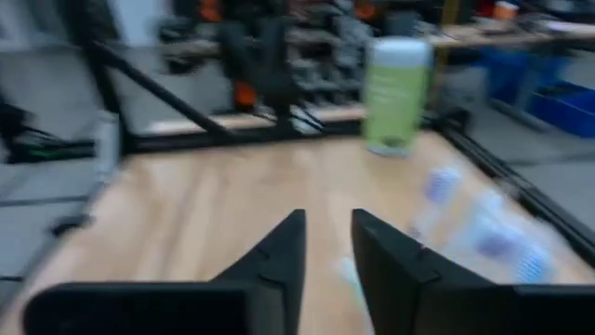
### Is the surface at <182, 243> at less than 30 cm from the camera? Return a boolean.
false

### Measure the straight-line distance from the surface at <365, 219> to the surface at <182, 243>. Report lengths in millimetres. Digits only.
408

